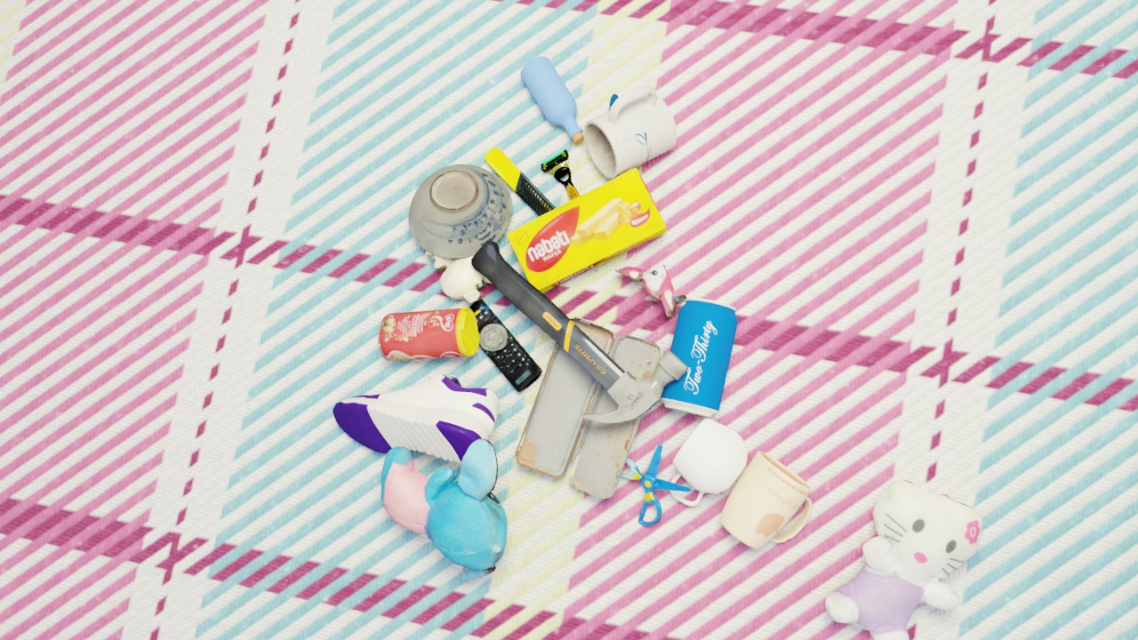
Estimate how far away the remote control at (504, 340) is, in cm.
113.4
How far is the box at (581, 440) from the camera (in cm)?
109.1
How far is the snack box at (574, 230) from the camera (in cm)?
111.2
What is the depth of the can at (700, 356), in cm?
107.6
